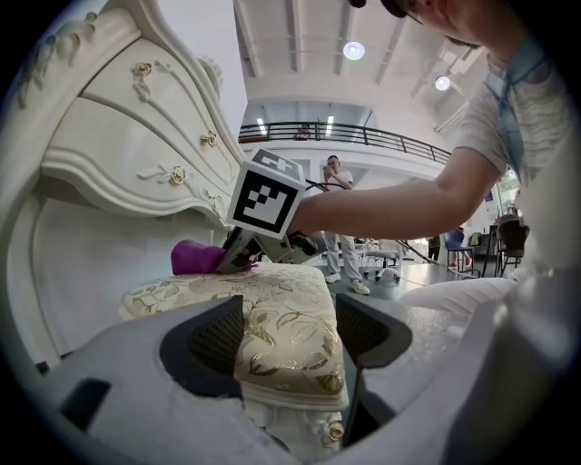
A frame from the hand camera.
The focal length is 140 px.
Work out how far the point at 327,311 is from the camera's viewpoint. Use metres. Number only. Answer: 0.115
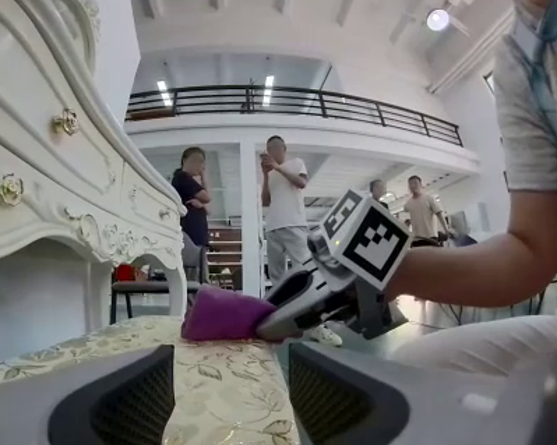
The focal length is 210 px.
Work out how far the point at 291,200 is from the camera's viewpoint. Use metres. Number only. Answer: 1.850
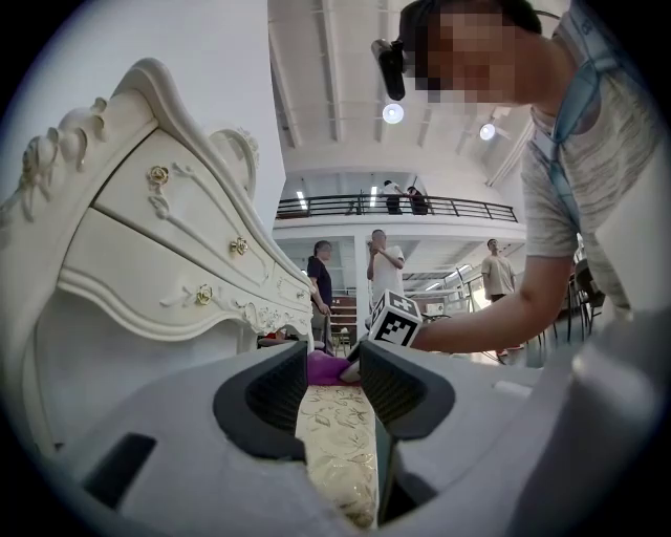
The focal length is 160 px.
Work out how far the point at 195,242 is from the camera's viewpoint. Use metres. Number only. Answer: 0.157
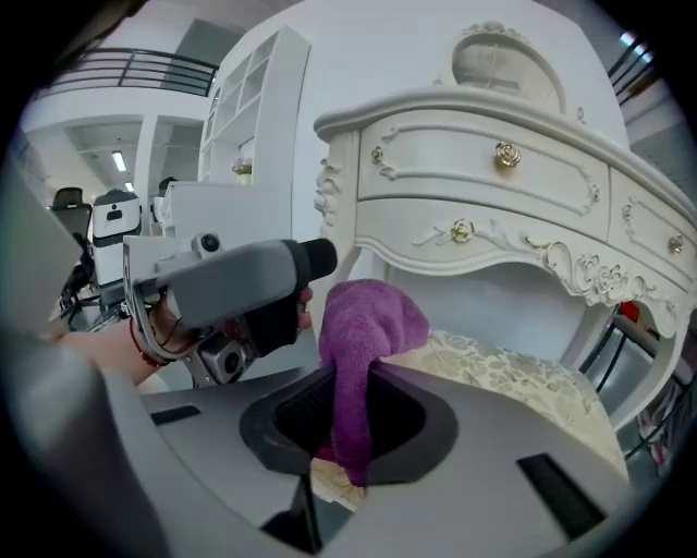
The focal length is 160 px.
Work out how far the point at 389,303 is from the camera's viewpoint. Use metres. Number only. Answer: 0.119
